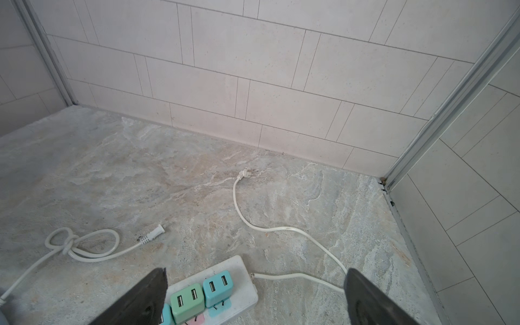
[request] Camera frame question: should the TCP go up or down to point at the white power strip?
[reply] down
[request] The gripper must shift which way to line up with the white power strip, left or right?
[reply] left
